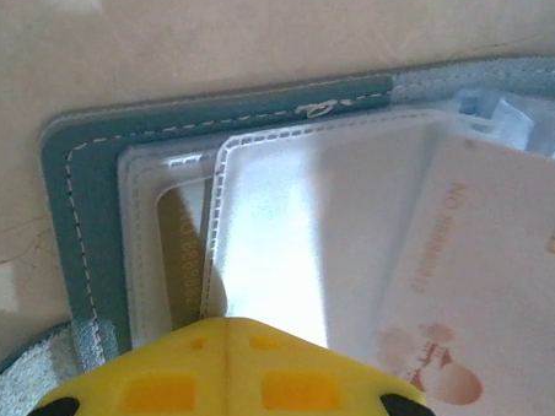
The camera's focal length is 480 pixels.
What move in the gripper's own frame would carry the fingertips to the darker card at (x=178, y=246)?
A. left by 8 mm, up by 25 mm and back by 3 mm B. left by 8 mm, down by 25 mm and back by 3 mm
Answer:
A.
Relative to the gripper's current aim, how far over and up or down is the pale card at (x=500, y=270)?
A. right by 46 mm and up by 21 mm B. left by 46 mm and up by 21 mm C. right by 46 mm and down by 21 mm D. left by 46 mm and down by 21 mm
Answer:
A.
